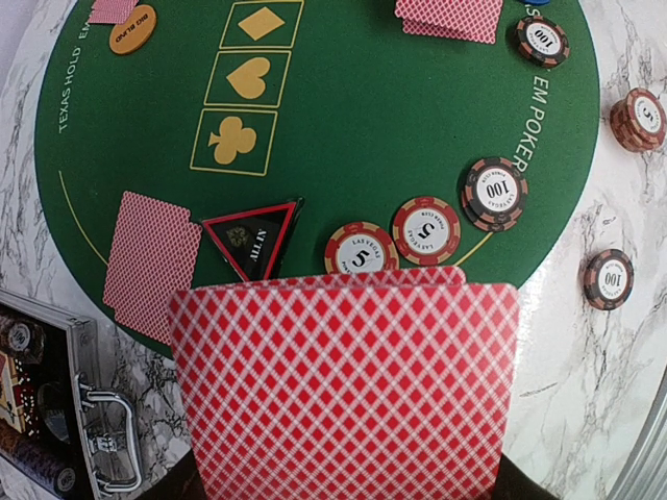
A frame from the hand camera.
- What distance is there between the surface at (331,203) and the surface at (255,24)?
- 14.4 cm
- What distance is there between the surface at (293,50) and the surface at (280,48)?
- 0.9 cm
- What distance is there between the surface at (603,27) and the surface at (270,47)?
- 25.7 cm
